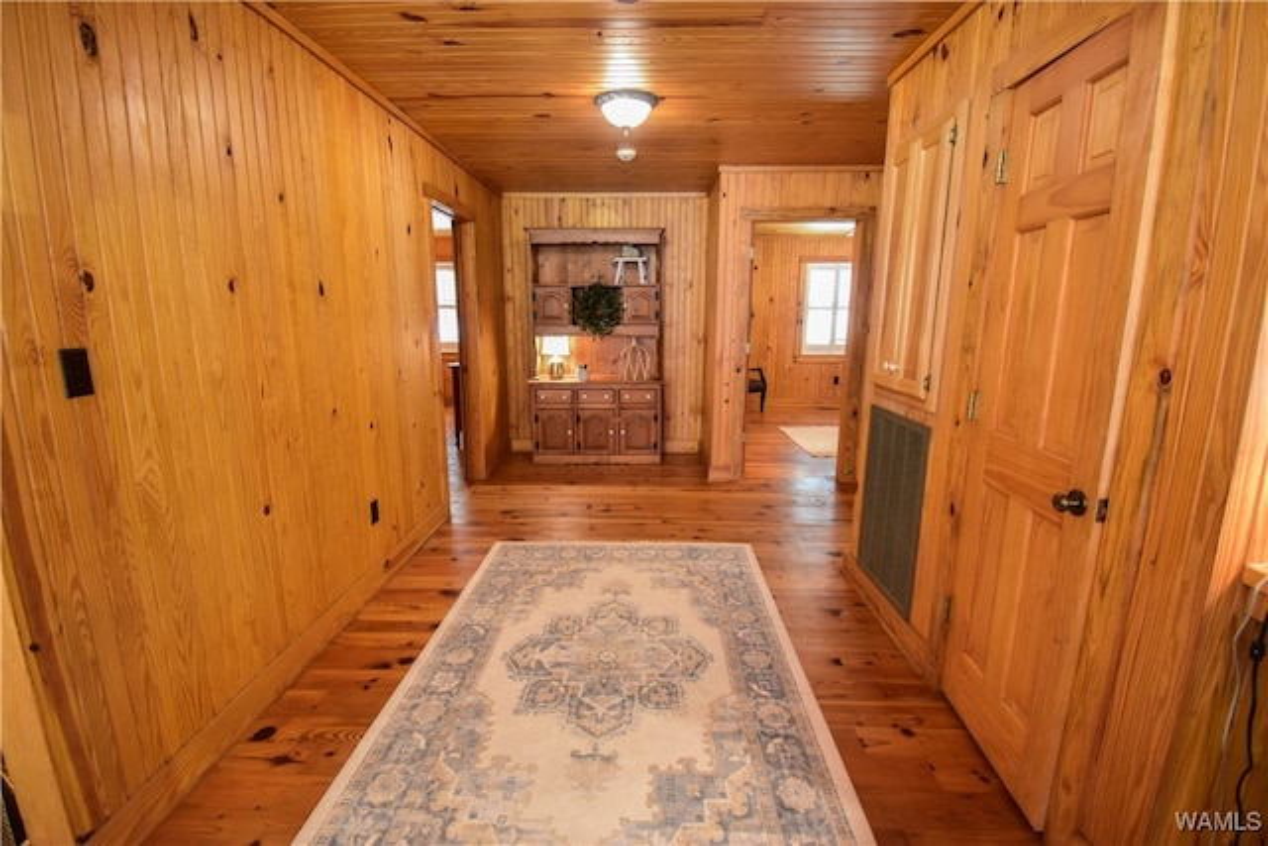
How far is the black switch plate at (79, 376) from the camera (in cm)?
134.3
